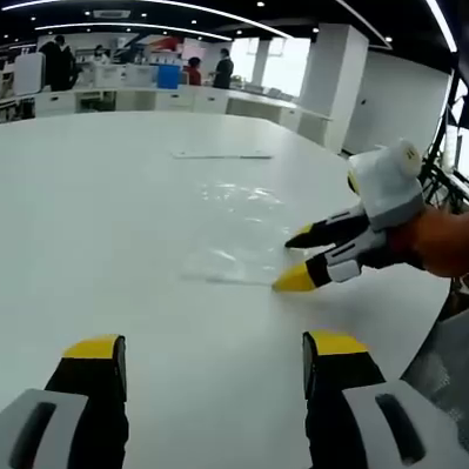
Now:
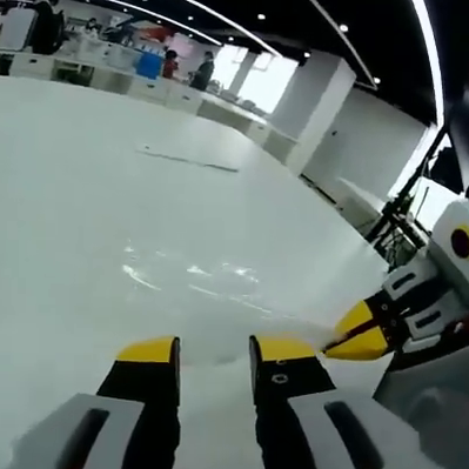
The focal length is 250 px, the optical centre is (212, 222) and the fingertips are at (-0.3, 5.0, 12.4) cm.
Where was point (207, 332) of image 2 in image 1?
[255, 310]
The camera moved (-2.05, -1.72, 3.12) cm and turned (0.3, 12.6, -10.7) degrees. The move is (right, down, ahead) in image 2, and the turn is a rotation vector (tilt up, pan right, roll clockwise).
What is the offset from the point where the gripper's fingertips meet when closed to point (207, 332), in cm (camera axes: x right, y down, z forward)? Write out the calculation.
Same point in image 1: (255, 310)
Lens distortion: too large to triangulate
Depth by eye ≈ 22.6 cm
Right of the camera ≈ -0.5 cm
Down from the camera ≈ 10.6 cm
Offset = (right, down, depth) - fingertips = (-0.5, 10.6, 22.6) - (-0.3, 5.0, 12.4) = (-0.2, 5.6, 10.2) cm
Between the fingers? no
